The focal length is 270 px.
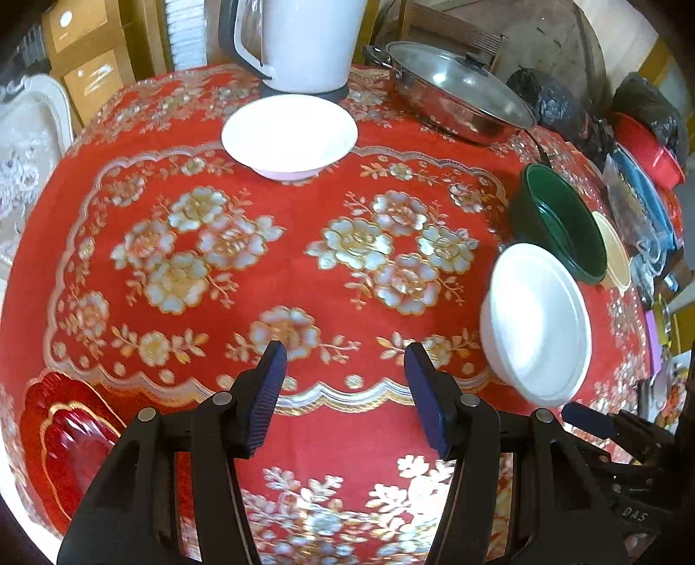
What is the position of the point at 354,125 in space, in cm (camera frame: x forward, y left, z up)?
(23.8, -1.0, 16.1)

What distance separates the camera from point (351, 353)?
7.91 inches

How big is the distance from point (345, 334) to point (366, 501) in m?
0.139

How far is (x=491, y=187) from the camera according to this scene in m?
0.310

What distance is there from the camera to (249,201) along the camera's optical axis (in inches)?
9.29

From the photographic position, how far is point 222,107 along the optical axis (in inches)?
11.41

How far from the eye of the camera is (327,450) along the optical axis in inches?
6.70

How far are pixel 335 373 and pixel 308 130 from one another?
24.9 centimetres

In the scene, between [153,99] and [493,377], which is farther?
[153,99]

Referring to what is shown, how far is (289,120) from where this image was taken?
25.4cm

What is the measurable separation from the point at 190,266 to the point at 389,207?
7.72 inches

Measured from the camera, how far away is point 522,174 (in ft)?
0.800

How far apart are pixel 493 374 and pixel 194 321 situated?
26.5cm

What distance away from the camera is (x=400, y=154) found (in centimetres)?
29.7

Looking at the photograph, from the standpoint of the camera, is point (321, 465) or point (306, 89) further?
point (306, 89)

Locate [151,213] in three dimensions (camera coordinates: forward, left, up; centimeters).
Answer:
(21.4, 19.6, 7.2)

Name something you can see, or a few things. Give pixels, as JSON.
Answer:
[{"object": "glass lid", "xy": [455, 91]}, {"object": "white electric kettle", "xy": [303, 44]}]

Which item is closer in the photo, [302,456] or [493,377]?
[302,456]
